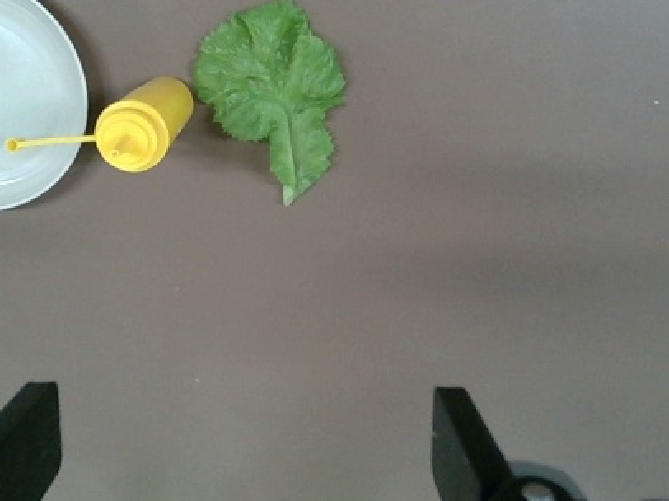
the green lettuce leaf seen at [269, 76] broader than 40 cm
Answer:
nope
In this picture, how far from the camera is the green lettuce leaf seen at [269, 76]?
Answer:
about 52.9 cm
